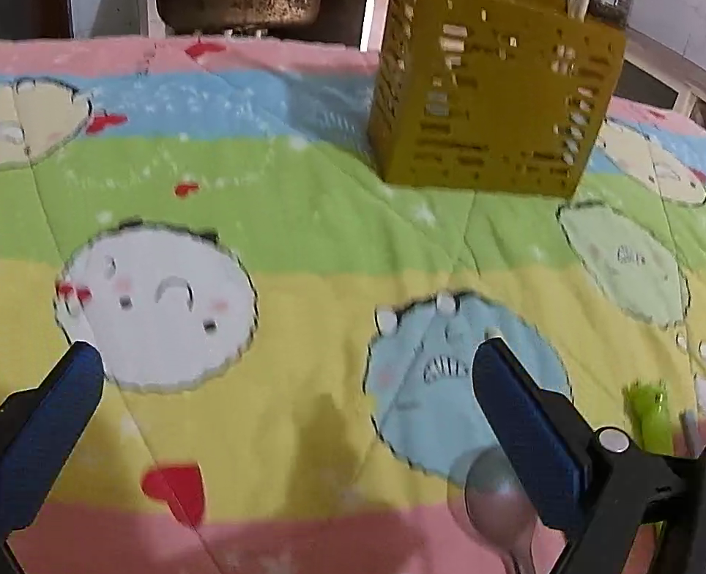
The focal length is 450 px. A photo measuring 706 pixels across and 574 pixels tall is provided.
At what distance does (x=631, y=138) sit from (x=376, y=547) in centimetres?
46.1

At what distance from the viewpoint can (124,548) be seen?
116 millimetres

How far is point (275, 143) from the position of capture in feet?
0.92

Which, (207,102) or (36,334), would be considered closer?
(36,334)

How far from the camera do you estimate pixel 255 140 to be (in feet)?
0.92

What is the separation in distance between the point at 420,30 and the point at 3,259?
24.8cm

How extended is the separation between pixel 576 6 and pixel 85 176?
36.0cm

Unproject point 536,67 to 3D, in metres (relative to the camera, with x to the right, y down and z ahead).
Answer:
(0.114, -0.124, 0.231)

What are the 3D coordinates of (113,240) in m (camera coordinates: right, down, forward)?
(-0.119, -0.021, 0.203)

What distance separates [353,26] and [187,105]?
947 mm

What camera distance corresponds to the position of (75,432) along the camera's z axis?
3.49 inches

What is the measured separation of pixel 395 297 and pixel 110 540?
0.16 m

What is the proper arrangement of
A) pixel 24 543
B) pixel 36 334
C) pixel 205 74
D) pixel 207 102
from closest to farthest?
1. pixel 24 543
2. pixel 36 334
3. pixel 207 102
4. pixel 205 74

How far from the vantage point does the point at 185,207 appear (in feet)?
0.75

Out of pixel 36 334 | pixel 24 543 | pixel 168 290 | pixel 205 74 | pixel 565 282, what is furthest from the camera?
pixel 205 74

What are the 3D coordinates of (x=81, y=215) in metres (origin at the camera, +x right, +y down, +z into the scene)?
(-0.144, -0.035, 0.209)

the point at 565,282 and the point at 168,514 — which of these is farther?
the point at 565,282

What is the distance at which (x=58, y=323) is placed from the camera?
16.4 centimetres

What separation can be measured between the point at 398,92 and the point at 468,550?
0.24m

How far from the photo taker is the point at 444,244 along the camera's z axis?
0.24 meters

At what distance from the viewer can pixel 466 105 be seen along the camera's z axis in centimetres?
24.6

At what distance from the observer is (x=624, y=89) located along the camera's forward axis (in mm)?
1276

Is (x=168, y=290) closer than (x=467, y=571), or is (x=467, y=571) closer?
(x=467, y=571)
